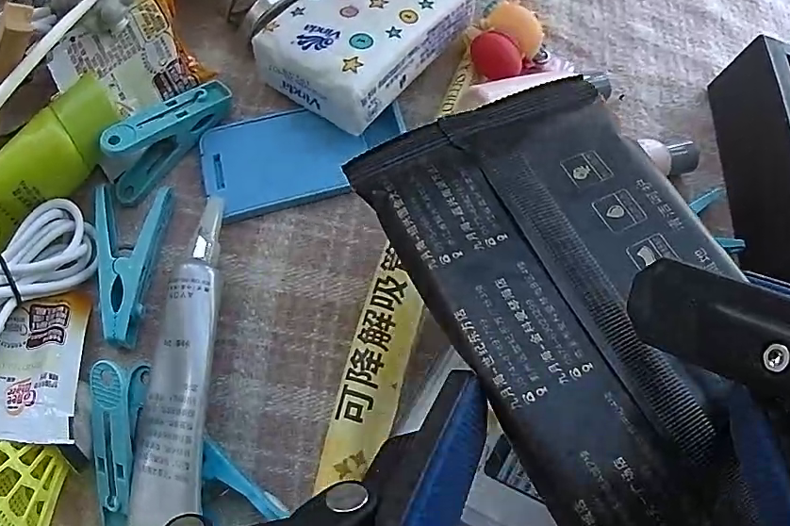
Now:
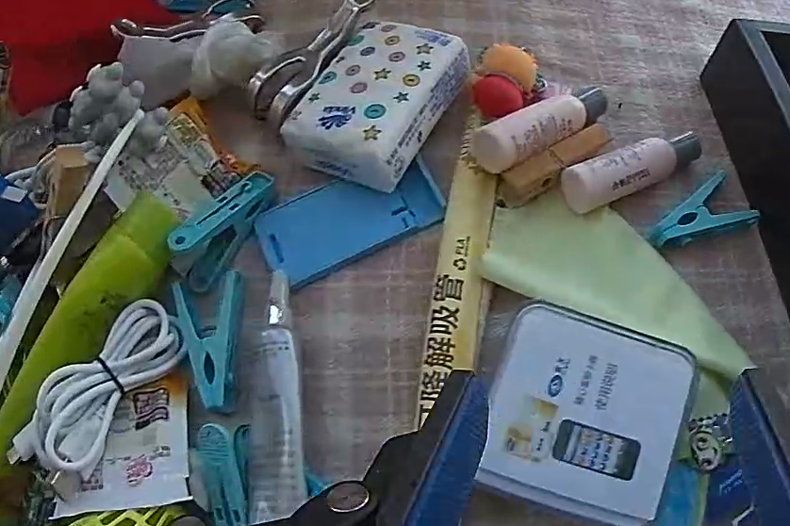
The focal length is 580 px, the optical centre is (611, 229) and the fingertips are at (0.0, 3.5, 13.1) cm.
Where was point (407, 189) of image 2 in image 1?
[376, 136]
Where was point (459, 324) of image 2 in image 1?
[404, 301]
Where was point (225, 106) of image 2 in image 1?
[199, 1]
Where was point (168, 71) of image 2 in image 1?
out of view
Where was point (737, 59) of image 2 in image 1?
[756, 77]
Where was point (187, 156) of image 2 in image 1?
[144, 48]
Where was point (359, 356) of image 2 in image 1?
[285, 314]
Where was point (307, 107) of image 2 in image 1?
[288, 21]
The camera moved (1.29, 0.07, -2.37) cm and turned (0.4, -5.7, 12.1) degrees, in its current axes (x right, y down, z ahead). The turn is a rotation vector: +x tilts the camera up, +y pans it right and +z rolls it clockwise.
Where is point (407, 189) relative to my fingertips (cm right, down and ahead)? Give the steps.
Match in image 1: (376, 136)
Lens distortion: too large to triangulate
Depth by eye ≈ 22.8 cm
Right of the camera ≈ -8.4 cm
Down from the camera ≈ -1.6 cm
From the fingertips = (right, down, depth) - fingertips = (-8.4, -1.6, 22.8) - (0.0, 3.5, 13.1) = (-8.4, -5.1, 9.7) cm
Between the fingers? no
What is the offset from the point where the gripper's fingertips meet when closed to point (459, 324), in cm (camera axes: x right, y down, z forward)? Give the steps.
Match in image 1: (404, 301)
Lens distortion: too large to triangulate
Depth by eye ≈ 19.8 cm
Right of the camera ≈ -5.4 cm
Down from the camera ≈ 3.4 cm
From the fingertips = (right, down, depth) - fingertips = (-5.4, 3.4, 19.8) - (0.0, 3.5, 13.1) = (-5.4, -0.1, 6.7) cm
Between the fingers? no
